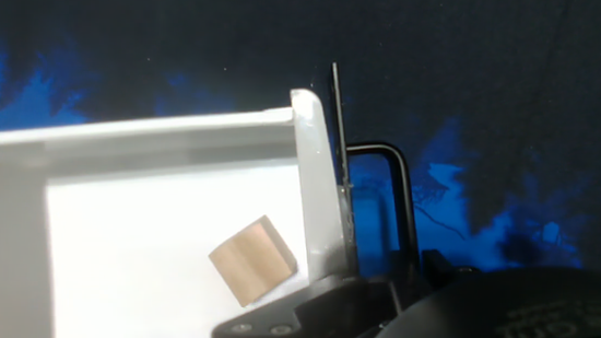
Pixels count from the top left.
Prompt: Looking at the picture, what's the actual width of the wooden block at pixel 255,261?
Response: 33 mm

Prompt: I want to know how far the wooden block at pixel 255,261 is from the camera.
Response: 237 mm

